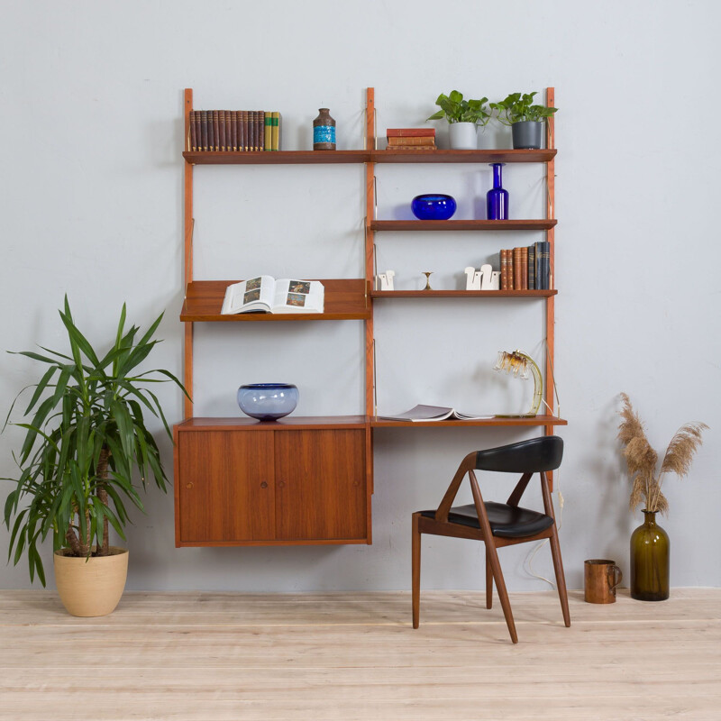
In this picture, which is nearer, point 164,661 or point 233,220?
point 164,661

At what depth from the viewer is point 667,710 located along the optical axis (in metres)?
2.36

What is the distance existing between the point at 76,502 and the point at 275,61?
222 centimetres

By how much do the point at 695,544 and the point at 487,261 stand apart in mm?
1689

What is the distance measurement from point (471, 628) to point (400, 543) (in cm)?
66

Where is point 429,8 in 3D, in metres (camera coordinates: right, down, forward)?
(0.33, -1.68, 3.66)

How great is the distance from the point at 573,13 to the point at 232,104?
169 cm

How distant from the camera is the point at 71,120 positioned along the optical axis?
145 inches

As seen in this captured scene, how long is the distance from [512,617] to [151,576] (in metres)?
1.76

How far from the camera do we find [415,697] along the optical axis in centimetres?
247

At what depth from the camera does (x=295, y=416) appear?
3641mm

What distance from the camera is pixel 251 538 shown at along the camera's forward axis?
3.32 meters

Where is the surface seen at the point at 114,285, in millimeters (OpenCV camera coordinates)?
(-1186, -362, 3697)

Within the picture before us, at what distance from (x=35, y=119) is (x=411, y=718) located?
3129mm

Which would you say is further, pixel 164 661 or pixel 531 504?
pixel 531 504

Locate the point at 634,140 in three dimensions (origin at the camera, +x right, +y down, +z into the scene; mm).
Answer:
(1314, -1059, 3691)

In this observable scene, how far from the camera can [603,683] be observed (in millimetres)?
2557

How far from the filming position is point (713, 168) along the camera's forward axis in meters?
3.69

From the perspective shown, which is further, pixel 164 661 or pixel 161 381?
pixel 161 381

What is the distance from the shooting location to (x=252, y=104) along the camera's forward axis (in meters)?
3.67

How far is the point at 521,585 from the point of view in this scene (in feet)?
12.0
